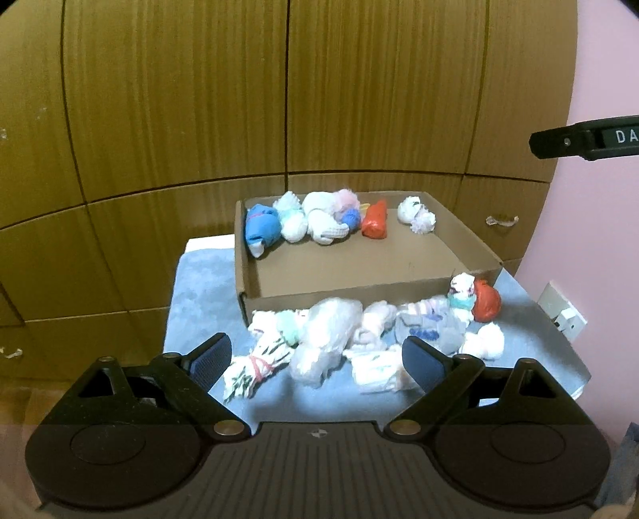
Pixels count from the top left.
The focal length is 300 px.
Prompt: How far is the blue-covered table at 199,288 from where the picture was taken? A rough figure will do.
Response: approx. 14 inches

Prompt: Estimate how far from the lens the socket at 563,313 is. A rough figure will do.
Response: approx. 22 inches

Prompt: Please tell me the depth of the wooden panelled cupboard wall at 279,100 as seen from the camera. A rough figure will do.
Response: approx. 14 inches

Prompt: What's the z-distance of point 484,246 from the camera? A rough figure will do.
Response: approx. 14 inches

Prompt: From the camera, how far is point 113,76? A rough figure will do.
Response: approx. 11 inches

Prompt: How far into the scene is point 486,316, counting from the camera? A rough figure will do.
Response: approx. 11 inches

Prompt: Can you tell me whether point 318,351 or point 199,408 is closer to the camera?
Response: point 199,408

